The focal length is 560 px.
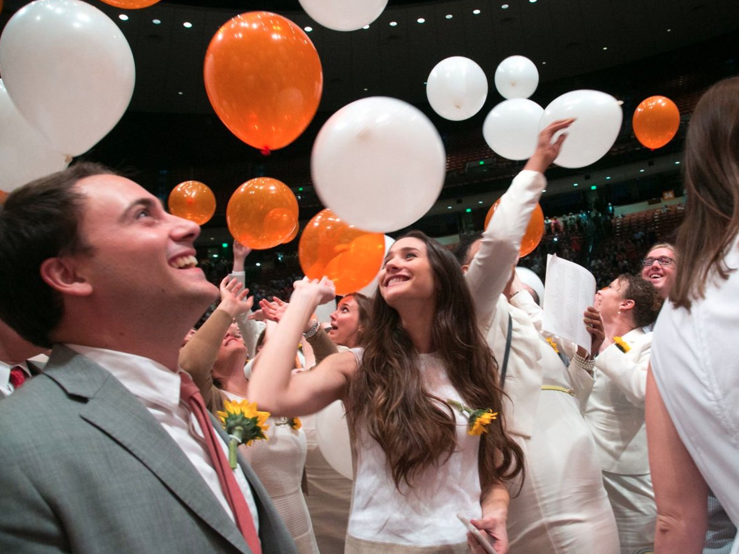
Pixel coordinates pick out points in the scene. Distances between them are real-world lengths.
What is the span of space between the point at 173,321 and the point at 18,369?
3.79 feet

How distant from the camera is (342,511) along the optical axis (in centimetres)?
268

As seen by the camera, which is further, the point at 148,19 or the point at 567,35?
the point at 567,35

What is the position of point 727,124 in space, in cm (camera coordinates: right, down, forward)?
(58, -25, 90)

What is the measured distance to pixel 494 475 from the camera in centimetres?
146

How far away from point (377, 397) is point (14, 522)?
899 millimetres

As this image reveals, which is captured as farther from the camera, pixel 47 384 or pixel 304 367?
pixel 304 367

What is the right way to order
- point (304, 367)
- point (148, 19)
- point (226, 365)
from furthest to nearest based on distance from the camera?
1. point (148, 19)
2. point (304, 367)
3. point (226, 365)

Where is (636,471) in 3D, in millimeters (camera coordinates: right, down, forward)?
(1032, 751, 2136)

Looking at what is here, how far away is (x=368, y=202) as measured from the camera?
161cm

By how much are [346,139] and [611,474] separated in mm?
1696

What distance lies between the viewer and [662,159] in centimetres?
1417

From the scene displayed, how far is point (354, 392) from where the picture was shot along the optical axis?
148cm

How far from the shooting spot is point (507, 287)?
2750mm

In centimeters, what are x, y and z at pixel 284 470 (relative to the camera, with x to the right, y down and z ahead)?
(-33, 75, 215)

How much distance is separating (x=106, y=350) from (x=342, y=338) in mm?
2036

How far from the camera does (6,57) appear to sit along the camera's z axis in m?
1.98

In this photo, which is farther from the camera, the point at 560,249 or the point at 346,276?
the point at 560,249

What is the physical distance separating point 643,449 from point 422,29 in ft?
31.0

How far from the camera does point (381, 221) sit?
1.65 meters

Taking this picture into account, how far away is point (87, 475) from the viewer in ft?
2.25

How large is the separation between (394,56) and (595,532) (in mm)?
10545

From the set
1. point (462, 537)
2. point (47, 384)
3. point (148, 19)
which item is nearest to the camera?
point (47, 384)
